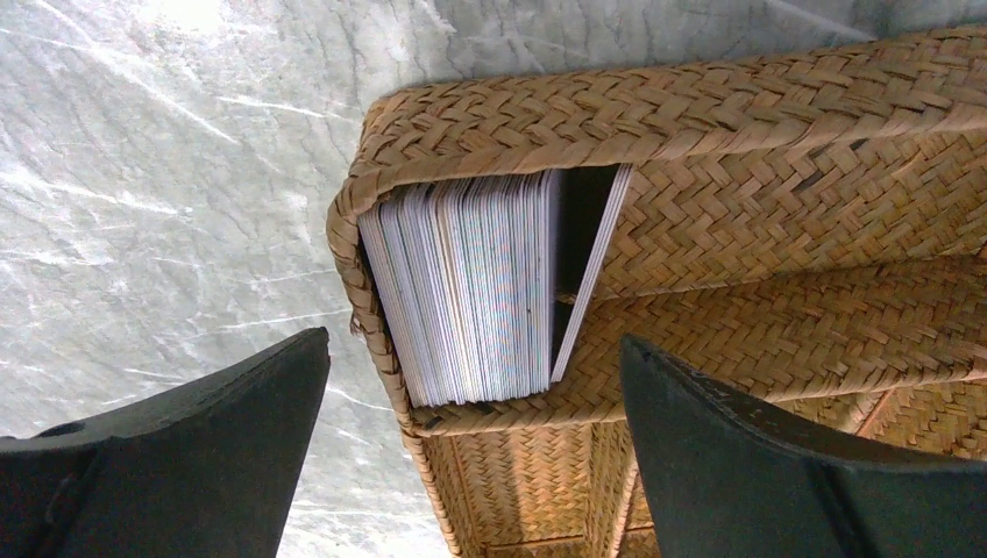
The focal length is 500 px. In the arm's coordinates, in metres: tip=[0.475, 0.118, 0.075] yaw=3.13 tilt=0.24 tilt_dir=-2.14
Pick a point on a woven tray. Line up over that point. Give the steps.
Woven tray: at (796, 262)
Spot straight below the gripper: (470, 329)
Gap right in the picture ≈ 0.143 m
Gap up in the picture ≈ -0.019 m, ignoring height (the point only appears above the landing spot because of the viewpoint)
Picture right, in the arm's axes = (cos(yaw), sin(yaw)) = (cos(3.13), sin(3.13)) = (-1.000, 0.012)
Picture up, in the arm's axes = (-sin(yaw), cos(yaw)) = (-0.012, -1.000)
Move = gap right * picture right + gap up * picture up = 0.143 * (-1.000, 0.012) + (-0.019) * (-0.012, -1.000) = (-0.143, 0.021) m
Target = tip + move = (0.475, 0.118) + (-0.143, 0.021) = (0.332, 0.139) m
Distance to move = sqrt((-0.143)^2 + 0.021^2) = 0.145 m
Lined up before the move (within 0.02 m)? 0.145 >= 0.02, so no
